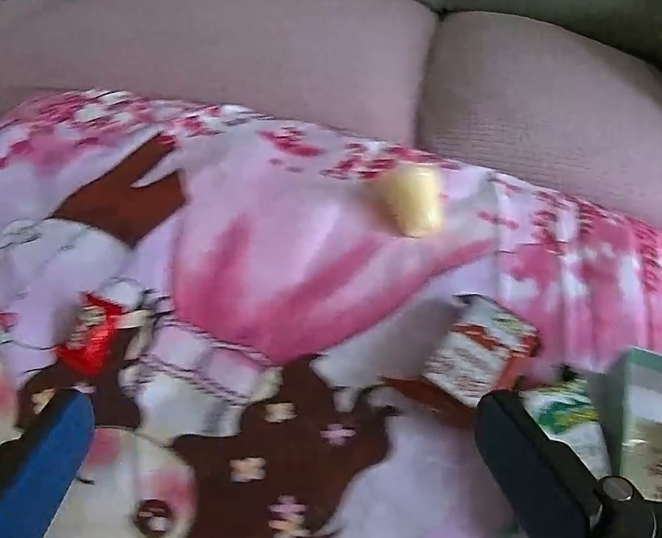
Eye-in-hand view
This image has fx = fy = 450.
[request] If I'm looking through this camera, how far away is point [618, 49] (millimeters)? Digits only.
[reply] 673
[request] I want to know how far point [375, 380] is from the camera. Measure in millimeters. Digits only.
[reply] 220
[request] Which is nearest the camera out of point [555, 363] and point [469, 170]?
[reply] point [555, 363]
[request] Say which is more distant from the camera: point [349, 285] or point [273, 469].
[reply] point [349, 285]
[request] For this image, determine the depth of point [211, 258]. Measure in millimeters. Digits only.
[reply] 254
